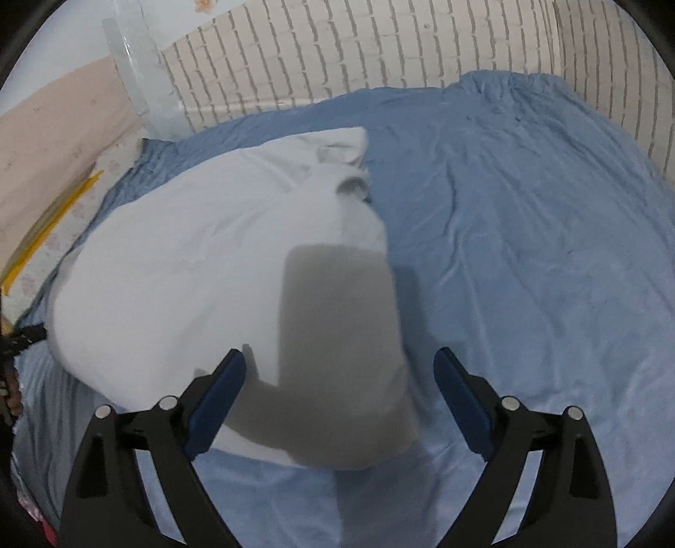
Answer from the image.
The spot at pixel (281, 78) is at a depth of 85.5 centimeters.
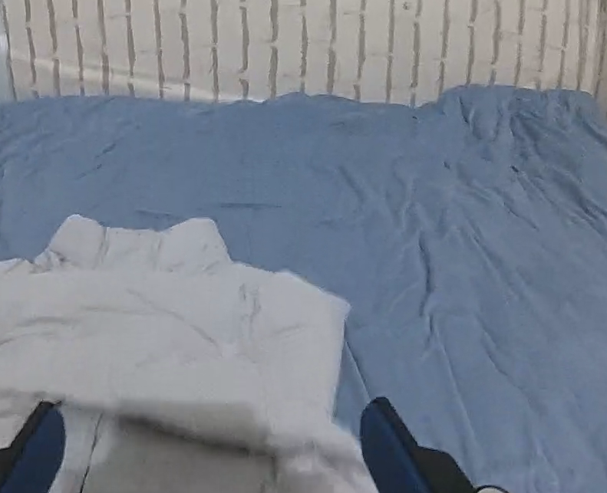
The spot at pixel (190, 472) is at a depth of 29.5 centimeters.
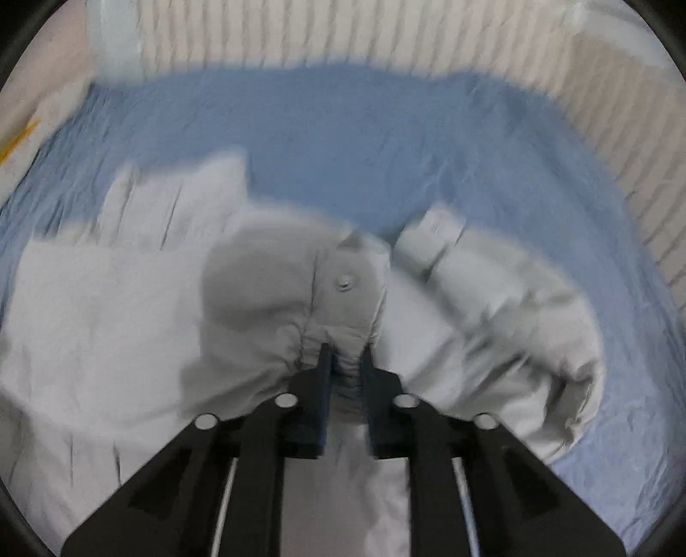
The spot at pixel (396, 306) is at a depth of 19.2 centimeters.
